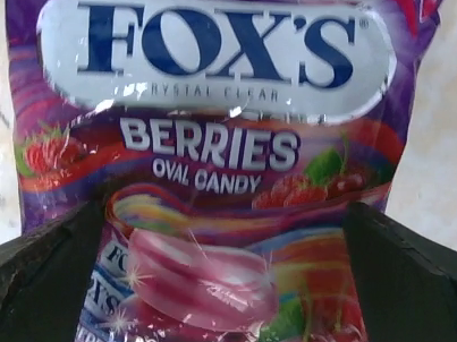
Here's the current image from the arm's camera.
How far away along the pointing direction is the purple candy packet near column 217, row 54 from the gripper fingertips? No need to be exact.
Moving straight along its axis, the tool tip reaches the level of the purple candy packet near column 217, row 54 after 0.02 m.

